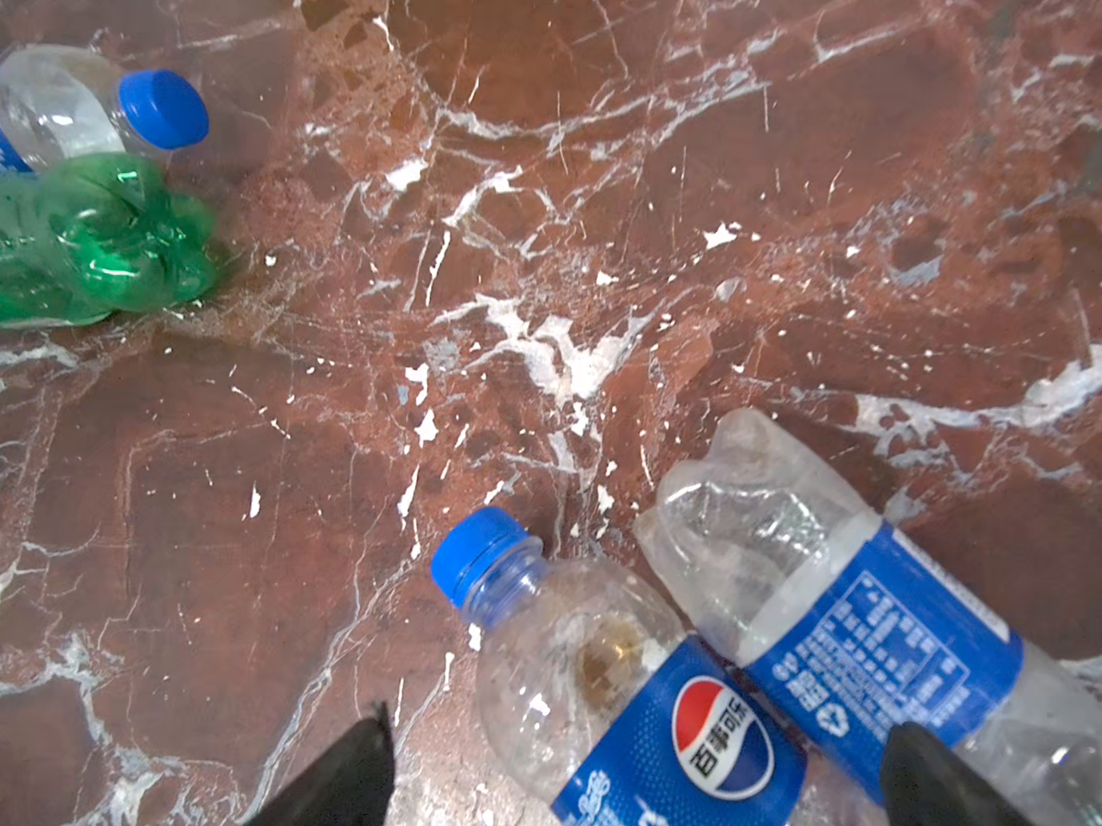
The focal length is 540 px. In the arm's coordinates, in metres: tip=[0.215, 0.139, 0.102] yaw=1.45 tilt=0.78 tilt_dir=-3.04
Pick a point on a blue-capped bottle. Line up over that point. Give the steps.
Blue-capped bottle: at (716, 821)
Where the gripper would land: (657, 709)
Gap right in the picture ≈ 0.013 m
Gap up in the picture ≈ -0.022 m
Picture right, in the arm's axes = (cos(yaw), sin(yaw)) = (cos(1.45), sin(1.45)) = (0.121, 0.993)
Picture up, in the arm's axes = (-sin(yaw), cos(yaw)) = (-0.993, 0.121)
Move = gap right * picture right + gap up * picture up = 0.013 * (0.121, 0.993) + (-0.022) * (-0.993, 0.121) = (0.023, 0.010) m
New position = tip + move = (0.215, 0.139) + (0.023, 0.010) = (0.238, 0.149) m
Distance to move = sqrt(0.023^2 + 0.010^2) = 0.025 m
Lined up before the move (within 0.02 m)? 0.025 >= 0.02, so no
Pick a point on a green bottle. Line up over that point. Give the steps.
Green bottle: at (55, 248)
Where the gripper would land: (657, 709)
Gap right in the picture ≈ -0.244 m
Gap up in the picture ≈ 0.154 m
Picture right, in the arm's axes = (cos(yaw), sin(yaw)) = (cos(1.45), sin(1.45)) = (0.121, 0.993)
Picture up, in the arm's axes = (-sin(yaw), cos(yaw)) = (-0.993, 0.121)
Move = gap right * picture right + gap up * picture up = -0.244 * (0.121, 0.993) + 0.154 * (-0.993, 0.121) = (-0.182, -0.224) m
New position = tip + move = (0.215, 0.139) + (-0.182, -0.224) = (0.033, -0.085) m
Distance to move = sqrt((-0.182)^2 + (-0.224)^2) = 0.289 m
Lined up before the move (within 0.02 m)? 0.289 >= 0.02, so no
